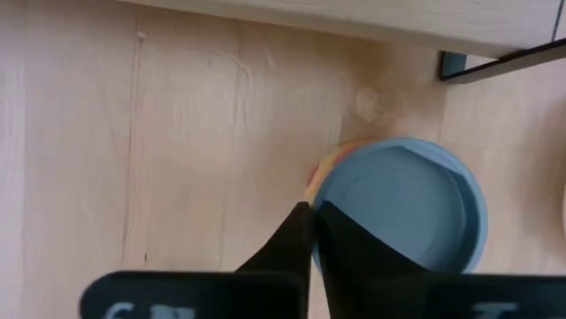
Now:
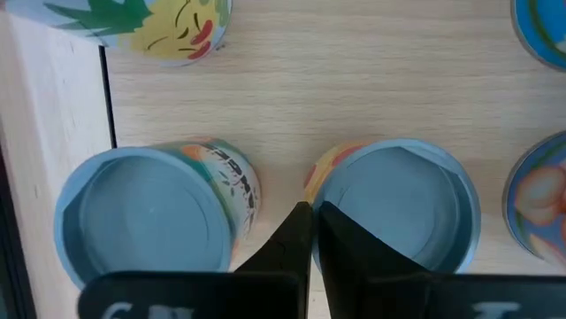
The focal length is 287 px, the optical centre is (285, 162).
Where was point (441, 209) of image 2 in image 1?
moved
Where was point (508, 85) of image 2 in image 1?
out of view
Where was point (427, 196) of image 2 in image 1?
moved
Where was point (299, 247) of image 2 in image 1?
on the gripper
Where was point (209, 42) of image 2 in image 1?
out of view
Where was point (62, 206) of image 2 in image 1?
out of view
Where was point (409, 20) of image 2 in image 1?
out of view
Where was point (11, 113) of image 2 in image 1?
out of view
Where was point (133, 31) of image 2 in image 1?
out of view
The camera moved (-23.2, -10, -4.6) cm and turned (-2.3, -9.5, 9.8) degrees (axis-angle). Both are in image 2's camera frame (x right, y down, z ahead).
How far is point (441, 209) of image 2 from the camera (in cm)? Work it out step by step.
Match in image 1: it moved, so can't triangulate
Depth ≈ 11.7 cm
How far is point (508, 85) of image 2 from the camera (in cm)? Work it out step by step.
Match in image 1: out of view, so can't triangulate
Depth ≈ 13.4 cm
